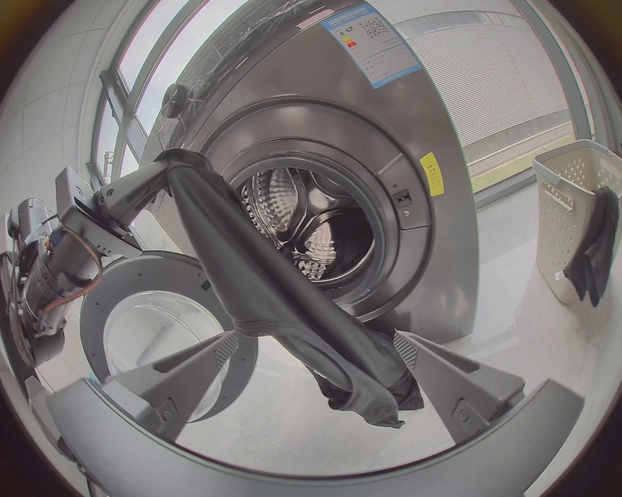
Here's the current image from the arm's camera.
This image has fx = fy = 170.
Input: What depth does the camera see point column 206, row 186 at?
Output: 11.9 cm
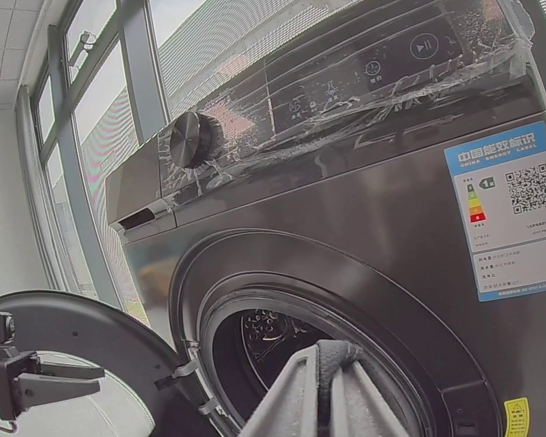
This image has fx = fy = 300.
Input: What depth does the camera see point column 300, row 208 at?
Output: 24.8 cm
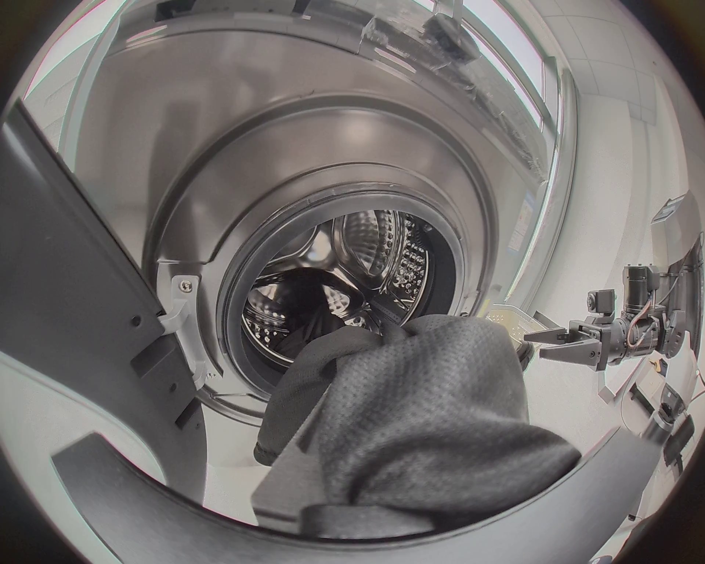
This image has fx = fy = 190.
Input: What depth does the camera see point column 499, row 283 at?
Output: 30.0 cm
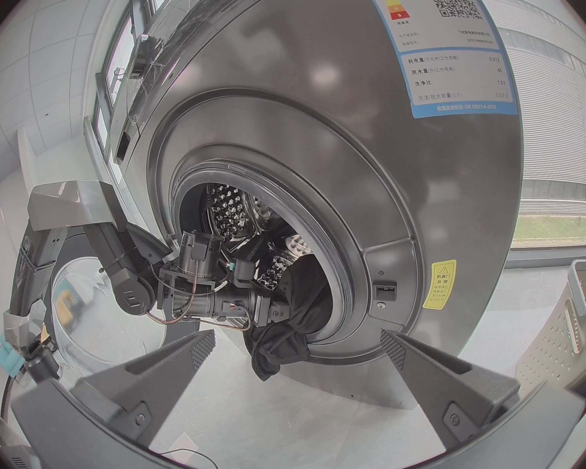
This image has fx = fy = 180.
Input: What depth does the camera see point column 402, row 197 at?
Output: 10.1 cm
